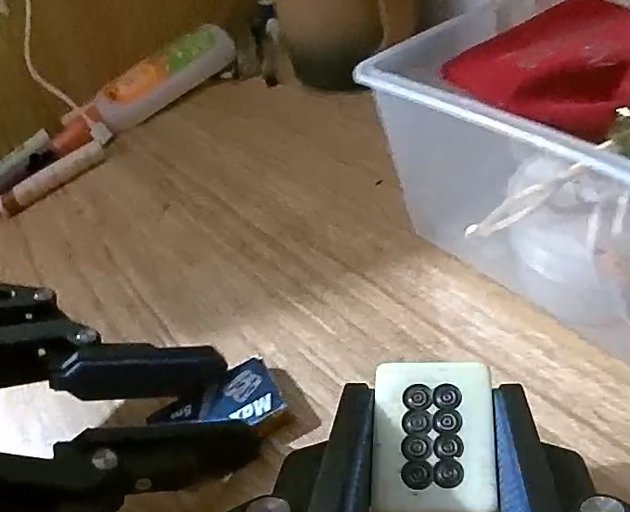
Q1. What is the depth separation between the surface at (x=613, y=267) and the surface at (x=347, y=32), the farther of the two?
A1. 167 mm.

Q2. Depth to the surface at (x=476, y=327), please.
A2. 185 mm.

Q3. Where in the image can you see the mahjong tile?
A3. (x=434, y=440)

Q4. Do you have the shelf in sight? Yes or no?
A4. No.

